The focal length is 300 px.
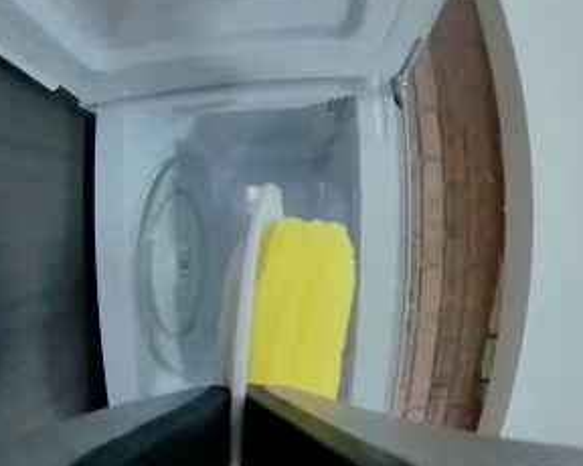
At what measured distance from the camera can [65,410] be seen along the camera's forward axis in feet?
0.520

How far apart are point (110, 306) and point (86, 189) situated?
9.5 cm

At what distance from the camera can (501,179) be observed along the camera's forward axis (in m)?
0.658

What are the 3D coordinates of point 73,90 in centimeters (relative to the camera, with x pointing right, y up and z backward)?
(-14.0, 9.7, -16.0)

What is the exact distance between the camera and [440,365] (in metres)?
0.681

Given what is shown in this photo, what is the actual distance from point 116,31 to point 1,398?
211mm

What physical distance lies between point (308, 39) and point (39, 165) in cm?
18.3

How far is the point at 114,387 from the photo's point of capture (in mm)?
201

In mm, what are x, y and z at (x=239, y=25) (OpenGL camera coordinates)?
(-23, 105, -137)

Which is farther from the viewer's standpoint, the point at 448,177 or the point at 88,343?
the point at 448,177

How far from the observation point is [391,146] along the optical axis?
0.654ft

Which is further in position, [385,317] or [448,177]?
[448,177]

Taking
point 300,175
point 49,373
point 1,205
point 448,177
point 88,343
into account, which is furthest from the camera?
point 448,177

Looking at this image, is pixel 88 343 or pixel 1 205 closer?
pixel 1 205

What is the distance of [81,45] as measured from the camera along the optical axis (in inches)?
4.94

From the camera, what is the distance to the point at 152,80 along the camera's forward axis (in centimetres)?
17.0

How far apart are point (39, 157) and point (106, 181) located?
2.15 inches

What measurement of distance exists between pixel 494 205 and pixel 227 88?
696 millimetres

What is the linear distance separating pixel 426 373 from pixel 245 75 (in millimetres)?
753

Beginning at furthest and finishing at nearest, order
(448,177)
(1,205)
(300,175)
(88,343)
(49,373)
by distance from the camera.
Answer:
(448,177) → (300,175) → (88,343) → (49,373) → (1,205)

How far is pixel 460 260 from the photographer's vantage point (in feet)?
2.194

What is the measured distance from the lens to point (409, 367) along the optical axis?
683 mm

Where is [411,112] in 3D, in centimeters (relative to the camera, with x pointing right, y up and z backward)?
(27.5, 26.9, -66.0)
